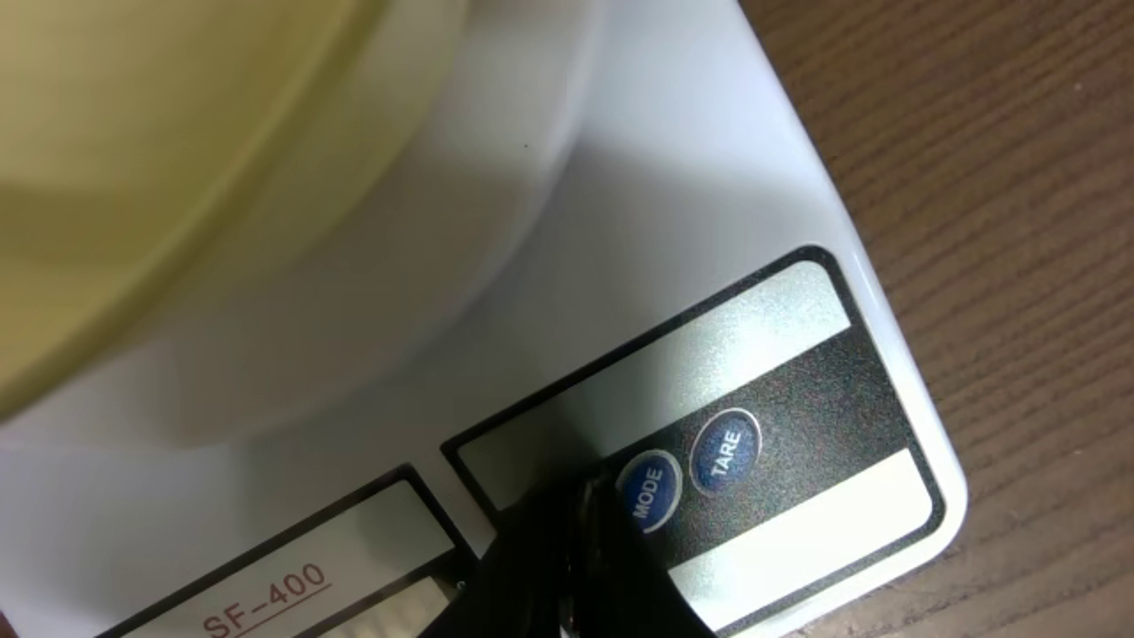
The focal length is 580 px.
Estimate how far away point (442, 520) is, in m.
0.093
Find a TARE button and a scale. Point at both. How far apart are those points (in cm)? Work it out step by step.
TARE button: at (727, 445), depth ~ 9.3 cm
Scale: at (675, 353), depth ~ 8.9 cm
Offset in the image plane ~ 1.8 cm
Depth offset = 9.3 - 8.9 = 0.4 cm
Total distance = sqrt(offset in the image plane**2 + depth offset**2) = sqrt(1.8**2 + 0.4**2) = 1.8 cm
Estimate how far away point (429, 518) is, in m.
0.093
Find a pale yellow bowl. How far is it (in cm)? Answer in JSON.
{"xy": [209, 117], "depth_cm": 7.6}
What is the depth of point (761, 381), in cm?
9.1
